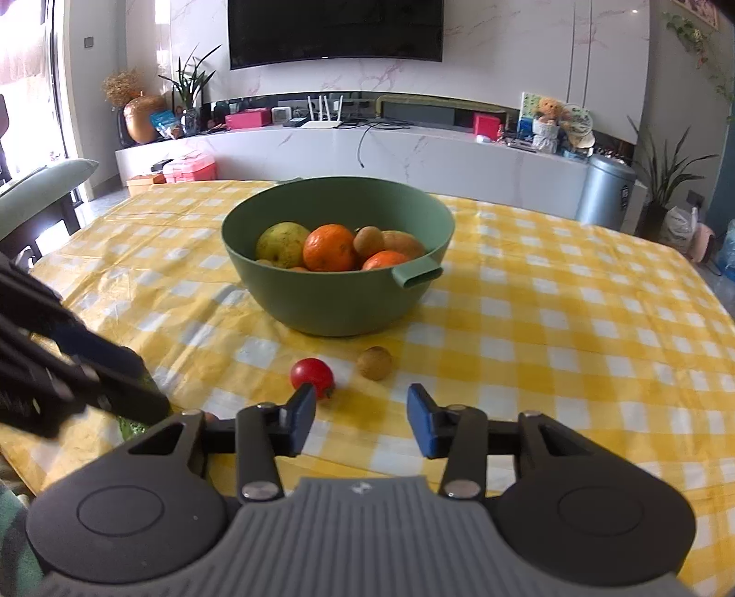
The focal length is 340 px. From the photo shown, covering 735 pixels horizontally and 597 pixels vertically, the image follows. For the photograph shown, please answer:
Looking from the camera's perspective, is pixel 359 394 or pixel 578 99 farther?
pixel 578 99

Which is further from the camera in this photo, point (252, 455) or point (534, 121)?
point (534, 121)

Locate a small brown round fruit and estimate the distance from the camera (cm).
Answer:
(375, 363), 23.6 cm

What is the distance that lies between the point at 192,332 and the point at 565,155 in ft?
6.030

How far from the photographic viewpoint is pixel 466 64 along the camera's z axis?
1382 mm

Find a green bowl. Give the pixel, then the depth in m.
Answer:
(340, 303), 0.229 m

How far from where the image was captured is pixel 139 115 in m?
1.655

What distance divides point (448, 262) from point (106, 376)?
0.334 meters

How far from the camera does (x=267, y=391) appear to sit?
0.234 m

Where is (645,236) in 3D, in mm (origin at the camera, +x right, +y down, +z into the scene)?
(1587, -408, 1409)

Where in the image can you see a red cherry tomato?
[313, 374]

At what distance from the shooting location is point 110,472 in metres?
0.050

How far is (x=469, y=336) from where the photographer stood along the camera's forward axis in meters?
0.280

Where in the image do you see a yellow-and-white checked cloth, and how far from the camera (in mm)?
(574, 322), 294 mm

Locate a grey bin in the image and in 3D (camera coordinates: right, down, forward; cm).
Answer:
[604,191], at (105.7, -51.6, 116.3)

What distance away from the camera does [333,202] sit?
14.09 inches

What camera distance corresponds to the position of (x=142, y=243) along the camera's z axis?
0.415m

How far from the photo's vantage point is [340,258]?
27.0 cm

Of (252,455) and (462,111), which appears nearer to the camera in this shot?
(252,455)

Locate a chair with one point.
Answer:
(42,193)

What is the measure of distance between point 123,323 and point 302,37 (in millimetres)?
1818

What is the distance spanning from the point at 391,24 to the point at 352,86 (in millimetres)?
436

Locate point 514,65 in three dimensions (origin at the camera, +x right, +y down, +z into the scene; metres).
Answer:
(0.783, -1.253, 1.308)
